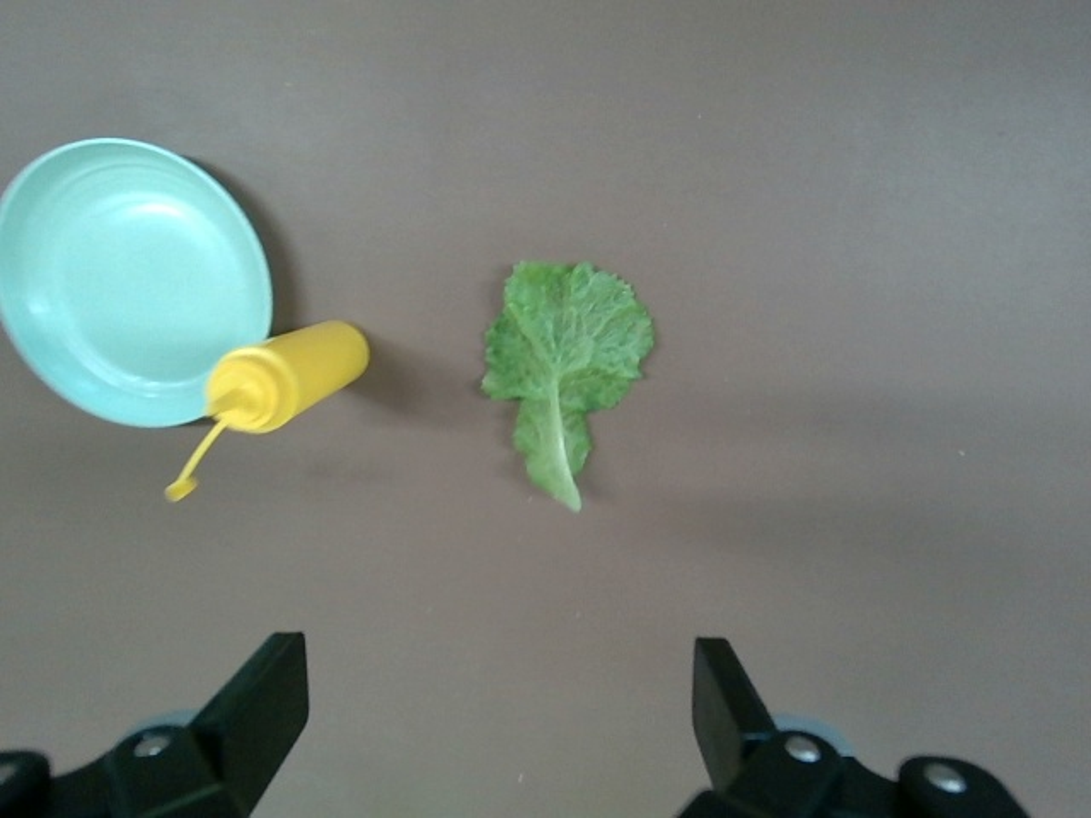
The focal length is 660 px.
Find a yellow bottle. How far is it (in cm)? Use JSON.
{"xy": [266, 382], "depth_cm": 34.1}
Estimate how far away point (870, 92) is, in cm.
42.7
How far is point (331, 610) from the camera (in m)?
0.543
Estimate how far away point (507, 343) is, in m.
0.476
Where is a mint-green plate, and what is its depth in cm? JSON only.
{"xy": [133, 271], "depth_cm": 47.3}
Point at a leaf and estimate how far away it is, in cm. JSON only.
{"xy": [570, 339], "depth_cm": 46.2}
